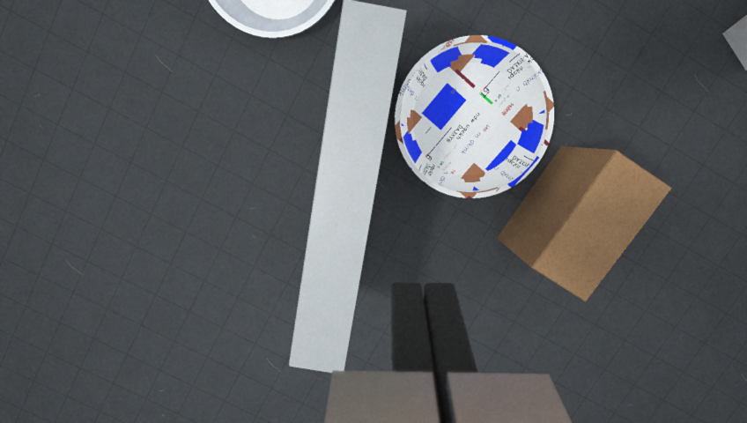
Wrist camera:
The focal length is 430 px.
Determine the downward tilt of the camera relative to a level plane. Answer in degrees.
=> 80 deg.
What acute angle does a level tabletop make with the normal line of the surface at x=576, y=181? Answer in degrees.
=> 0 deg.
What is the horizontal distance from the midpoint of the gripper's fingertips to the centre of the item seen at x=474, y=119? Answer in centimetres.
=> 8 cm.
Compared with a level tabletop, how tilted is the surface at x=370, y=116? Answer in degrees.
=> 0 deg.
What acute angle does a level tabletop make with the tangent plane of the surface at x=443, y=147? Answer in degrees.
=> 0 deg.
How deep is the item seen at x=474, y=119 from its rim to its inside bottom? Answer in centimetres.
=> 2 cm.
